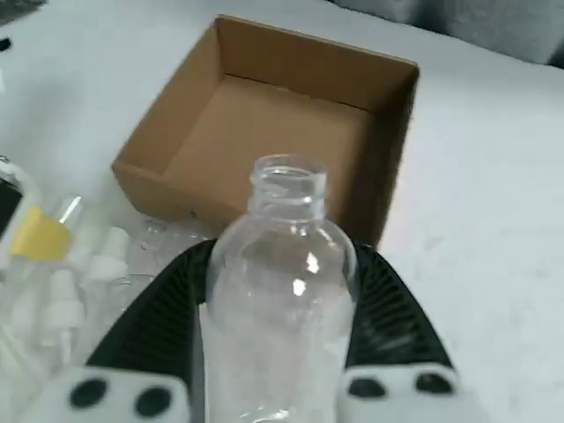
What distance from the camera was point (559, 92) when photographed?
35.8cm

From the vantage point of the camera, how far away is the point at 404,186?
0.301m

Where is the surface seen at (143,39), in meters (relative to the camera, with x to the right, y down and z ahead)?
(-0.133, -0.165, 0.399)

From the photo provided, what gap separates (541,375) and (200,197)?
0.219m

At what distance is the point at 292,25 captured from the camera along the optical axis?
1.345 ft

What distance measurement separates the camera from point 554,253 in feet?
0.893

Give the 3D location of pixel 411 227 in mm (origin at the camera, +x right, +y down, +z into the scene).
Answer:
(95, 16, 282)

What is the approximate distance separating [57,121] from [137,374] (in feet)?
1.052

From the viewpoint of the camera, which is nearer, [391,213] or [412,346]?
[412,346]

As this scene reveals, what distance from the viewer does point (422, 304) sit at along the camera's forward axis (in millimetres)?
252

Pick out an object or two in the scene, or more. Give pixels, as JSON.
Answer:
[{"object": "clear bottle", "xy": [284, 274]}]

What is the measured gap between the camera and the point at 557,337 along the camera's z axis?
0.240 m

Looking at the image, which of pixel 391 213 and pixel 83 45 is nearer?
pixel 391 213

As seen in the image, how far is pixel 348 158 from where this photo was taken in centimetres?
31.2

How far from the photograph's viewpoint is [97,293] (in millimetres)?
256

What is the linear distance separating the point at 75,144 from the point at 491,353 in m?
0.331

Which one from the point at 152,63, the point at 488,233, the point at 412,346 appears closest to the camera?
the point at 412,346

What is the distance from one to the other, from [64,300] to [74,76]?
0.217 meters
